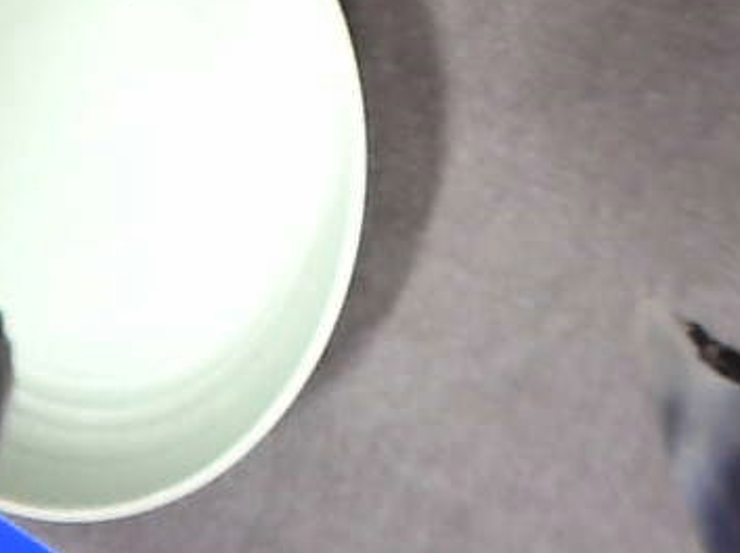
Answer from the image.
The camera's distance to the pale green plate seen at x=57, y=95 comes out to 272 mm.
